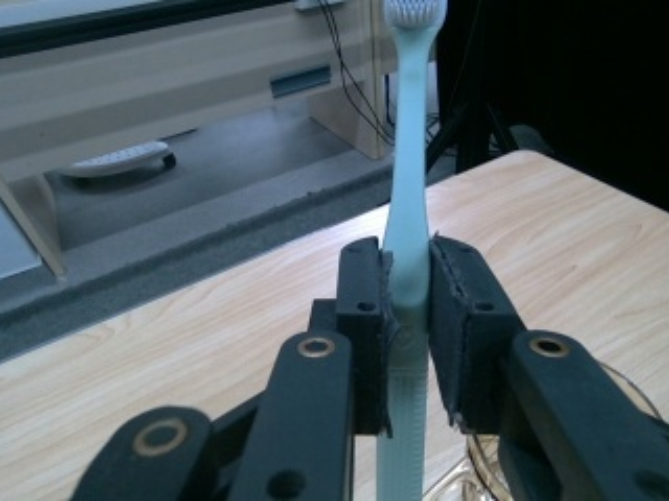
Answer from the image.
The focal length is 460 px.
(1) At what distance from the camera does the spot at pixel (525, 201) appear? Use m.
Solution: About 0.472 metres
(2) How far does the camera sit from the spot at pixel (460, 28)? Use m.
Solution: About 1.321 metres
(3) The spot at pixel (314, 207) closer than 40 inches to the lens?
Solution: No
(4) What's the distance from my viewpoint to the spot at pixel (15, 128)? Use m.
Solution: About 1.219 metres
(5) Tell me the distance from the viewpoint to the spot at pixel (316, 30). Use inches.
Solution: About 56.8 inches
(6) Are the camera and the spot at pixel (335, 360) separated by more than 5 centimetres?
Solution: Yes
